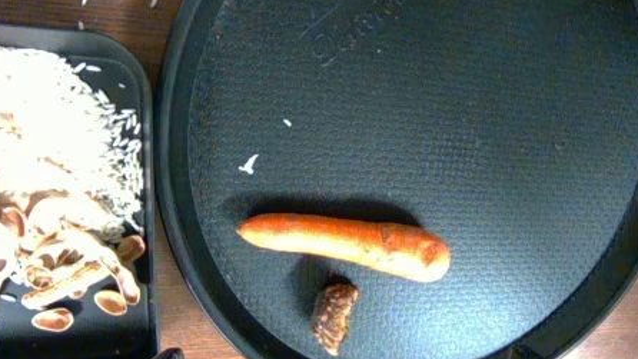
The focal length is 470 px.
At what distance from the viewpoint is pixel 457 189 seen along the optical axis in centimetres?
30.2

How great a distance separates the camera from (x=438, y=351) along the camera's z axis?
324 mm

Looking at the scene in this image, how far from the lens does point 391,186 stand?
0.953 ft

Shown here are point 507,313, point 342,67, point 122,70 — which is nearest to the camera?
point 122,70

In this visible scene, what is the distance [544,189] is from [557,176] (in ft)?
0.043

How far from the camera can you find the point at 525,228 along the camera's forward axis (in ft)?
1.053

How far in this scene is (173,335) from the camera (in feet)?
0.924

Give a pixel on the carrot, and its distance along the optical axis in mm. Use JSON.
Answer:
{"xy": [342, 246], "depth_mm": 267}

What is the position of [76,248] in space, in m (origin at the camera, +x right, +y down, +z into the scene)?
(-0.125, 0.036, 0.245)

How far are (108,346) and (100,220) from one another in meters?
0.077

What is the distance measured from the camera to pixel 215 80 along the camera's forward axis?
0.834ft

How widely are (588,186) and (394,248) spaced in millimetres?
167

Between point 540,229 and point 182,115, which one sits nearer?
point 182,115

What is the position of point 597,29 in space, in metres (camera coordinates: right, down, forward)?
(0.185, -0.100, 0.303)

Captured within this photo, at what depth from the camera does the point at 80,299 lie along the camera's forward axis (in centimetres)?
26.2

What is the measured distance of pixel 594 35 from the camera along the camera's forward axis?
11.91 inches

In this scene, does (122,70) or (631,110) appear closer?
(122,70)

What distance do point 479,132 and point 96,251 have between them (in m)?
0.236
